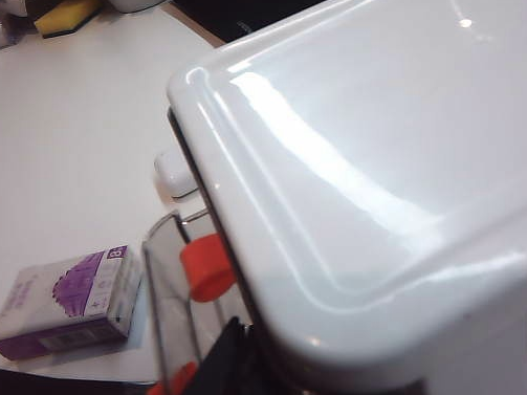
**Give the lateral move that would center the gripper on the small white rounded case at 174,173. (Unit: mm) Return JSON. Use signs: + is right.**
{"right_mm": -87}

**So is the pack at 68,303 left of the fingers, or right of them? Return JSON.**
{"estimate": "left"}

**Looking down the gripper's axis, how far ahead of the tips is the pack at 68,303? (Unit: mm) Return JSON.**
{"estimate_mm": 122}

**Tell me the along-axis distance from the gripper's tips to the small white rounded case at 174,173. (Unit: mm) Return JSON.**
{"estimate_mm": 239}

